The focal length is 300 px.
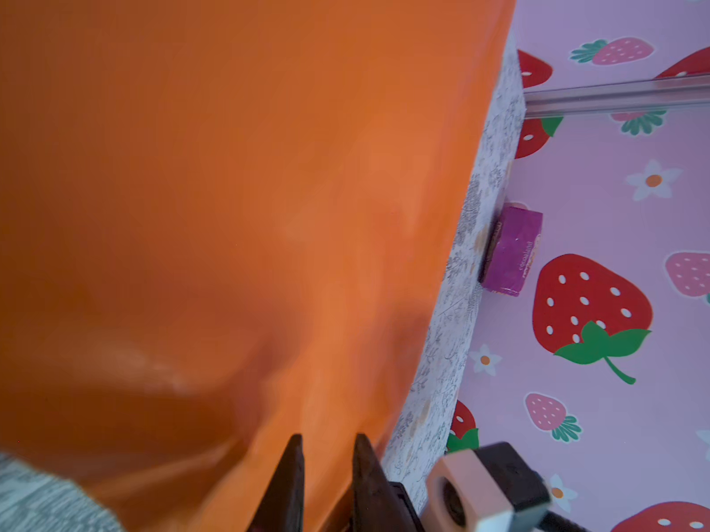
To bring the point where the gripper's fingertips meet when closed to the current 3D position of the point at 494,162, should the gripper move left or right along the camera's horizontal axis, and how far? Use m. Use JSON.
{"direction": "right", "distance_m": 0.203}

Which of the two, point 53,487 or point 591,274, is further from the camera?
point 591,274

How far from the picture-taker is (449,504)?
135 millimetres

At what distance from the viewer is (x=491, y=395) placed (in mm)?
645

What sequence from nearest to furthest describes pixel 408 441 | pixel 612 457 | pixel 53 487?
1. pixel 53 487
2. pixel 408 441
3. pixel 612 457

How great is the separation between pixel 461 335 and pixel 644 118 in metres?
0.442

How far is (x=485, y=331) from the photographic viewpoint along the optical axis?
0.650 m

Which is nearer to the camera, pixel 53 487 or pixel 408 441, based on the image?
pixel 53 487

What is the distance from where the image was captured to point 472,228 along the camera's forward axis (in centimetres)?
41.9

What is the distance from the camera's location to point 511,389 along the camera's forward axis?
0.626 metres

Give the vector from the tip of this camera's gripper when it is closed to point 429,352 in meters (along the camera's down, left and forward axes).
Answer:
(0.045, -0.098, 0.277)

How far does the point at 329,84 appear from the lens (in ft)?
0.296

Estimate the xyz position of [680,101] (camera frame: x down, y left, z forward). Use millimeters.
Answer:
(-232, -491, 504)

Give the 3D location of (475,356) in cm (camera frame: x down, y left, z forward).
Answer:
(18.6, -25.8, 66.1)

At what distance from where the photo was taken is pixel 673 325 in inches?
20.13

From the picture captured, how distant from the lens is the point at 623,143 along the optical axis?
545mm

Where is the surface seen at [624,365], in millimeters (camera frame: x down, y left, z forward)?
(160, -457, 539)

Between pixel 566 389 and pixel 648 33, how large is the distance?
0.516m

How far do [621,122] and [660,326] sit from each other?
1.054ft

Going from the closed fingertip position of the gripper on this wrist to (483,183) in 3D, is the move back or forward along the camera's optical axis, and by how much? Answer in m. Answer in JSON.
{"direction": "forward", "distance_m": 0.320}

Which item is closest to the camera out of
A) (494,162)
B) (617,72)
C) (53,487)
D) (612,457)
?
(53,487)

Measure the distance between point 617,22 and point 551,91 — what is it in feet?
0.530

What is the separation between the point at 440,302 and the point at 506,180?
31.8cm

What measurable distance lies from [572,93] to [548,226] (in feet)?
0.699

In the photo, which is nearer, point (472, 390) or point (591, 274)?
point (591, 274)

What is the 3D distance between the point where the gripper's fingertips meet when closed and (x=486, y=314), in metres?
0.626

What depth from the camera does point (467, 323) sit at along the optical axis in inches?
21.29
